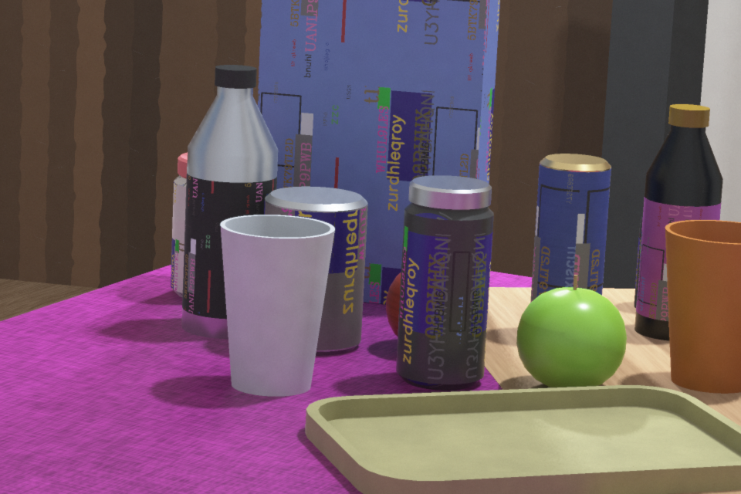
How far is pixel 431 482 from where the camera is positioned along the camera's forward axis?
1.35 meters

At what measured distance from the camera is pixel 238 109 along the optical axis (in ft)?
5.55

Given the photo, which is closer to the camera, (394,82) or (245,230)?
(245,230)

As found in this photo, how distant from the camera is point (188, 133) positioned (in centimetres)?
513.2

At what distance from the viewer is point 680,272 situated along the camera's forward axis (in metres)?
1.62

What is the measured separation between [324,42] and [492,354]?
0.28 m

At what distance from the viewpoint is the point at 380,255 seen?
1831 millimetres

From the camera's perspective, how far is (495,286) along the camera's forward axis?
6.303 feet

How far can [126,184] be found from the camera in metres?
5.18

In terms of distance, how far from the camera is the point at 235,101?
66.70 inches

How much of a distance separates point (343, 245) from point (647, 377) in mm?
234

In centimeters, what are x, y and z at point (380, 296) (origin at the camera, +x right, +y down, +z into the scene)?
(0.8, 3.8, 183.8)

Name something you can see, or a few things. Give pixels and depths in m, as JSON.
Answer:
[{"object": "can", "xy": [570, 223], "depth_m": 1.730}, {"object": "bottle", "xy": [222, 192], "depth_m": 1.689}]

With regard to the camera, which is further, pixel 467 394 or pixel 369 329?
pixel 369 329

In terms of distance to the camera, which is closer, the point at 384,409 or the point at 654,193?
the point at 384,409

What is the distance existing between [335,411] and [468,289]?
14.1 centimetres

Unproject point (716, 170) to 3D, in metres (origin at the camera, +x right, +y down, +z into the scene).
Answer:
(0.259, -0.057, 1.759)

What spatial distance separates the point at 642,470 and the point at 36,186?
12.954 ft
